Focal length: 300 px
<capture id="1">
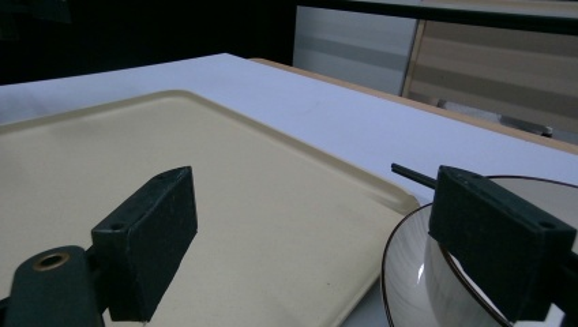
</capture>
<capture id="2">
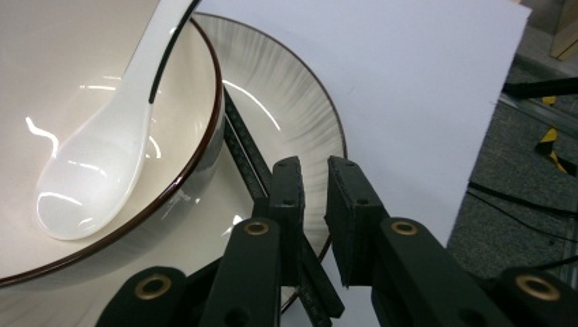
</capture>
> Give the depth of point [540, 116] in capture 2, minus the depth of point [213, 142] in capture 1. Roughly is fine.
82 cm
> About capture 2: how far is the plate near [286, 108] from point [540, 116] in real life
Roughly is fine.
approximately 138 cm
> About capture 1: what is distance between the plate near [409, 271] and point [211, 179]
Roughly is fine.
approximately 17 cm
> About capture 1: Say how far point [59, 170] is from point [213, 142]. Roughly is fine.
approximately 14 cm
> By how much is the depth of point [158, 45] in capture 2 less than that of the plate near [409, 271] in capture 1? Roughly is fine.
5 cm
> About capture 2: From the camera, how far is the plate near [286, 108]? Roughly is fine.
approximately 17 cm
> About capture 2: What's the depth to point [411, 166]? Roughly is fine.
approximately 17 cm
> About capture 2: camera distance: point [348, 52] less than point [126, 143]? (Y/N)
N
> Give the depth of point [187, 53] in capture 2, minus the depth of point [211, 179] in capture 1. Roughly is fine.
-15 cm
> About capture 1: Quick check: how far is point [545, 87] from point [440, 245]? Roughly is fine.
approximately 138 cm
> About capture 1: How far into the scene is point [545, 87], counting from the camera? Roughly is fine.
approximately 109 cm
